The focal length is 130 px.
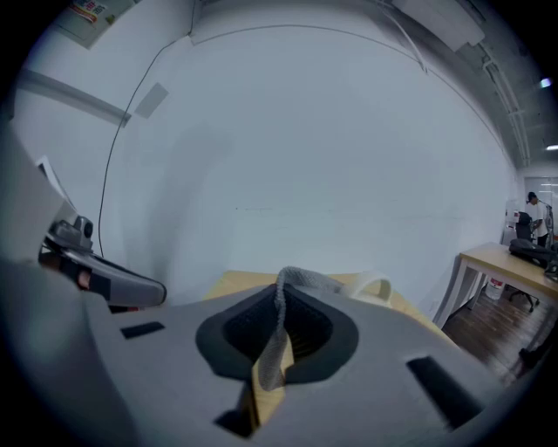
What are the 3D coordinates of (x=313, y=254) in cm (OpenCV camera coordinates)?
(11.9, 12.0, 45.0)

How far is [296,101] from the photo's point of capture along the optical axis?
392 millimetres

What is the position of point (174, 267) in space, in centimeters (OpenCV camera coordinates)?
(-48.3, 21.6, 49.0)

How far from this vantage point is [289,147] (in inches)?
16.39

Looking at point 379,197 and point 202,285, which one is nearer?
point 379,197

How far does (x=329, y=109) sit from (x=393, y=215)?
1.543ft

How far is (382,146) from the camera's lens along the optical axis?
0.39m

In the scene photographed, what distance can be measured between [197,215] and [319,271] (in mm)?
509

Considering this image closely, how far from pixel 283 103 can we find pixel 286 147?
0.614 ft

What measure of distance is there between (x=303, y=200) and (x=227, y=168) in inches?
11.56

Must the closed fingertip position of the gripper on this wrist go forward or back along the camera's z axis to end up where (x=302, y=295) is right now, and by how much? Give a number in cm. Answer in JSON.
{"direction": "back", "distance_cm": 2.4}

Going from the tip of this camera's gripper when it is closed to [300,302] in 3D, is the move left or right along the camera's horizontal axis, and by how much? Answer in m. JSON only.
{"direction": "right", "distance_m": 0.020}

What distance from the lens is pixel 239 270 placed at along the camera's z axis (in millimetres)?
473

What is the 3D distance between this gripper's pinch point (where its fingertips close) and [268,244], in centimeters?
35.3

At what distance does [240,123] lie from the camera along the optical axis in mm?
415

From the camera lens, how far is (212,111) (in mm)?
412

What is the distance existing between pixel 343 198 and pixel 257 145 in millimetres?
353

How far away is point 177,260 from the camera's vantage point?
1.594ft

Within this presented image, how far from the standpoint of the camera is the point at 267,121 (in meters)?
0.41

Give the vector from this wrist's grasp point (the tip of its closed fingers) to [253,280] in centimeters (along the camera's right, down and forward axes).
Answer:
(-8.3, 14.9, 30.8)

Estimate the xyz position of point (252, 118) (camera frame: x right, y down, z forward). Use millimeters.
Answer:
(-102, -379, 410)

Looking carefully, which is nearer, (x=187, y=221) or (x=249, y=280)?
(x=249, y=280)

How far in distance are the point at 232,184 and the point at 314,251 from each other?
0.37m

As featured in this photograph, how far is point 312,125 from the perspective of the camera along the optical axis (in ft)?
1.32
